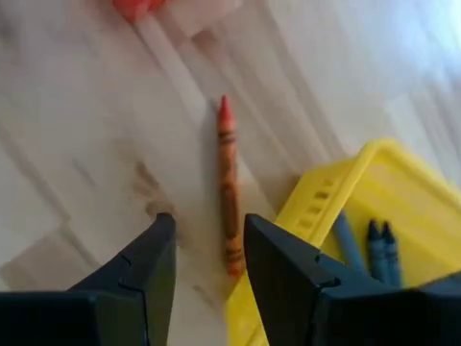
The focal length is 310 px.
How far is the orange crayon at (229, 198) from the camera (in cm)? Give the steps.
True size ≈ 9.5 cm
Edge pixels: (222, 96), (235, 275)
Size in pixels = sqrt((235 - 222)^2 + (275 - 96)^2) = 179 px
Depth = focal length * true size / size in pixels = 310 * 9.5 / 179 = 16.5 cm
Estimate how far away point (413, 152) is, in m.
0.184
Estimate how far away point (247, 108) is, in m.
0.165
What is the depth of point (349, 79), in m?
0.174
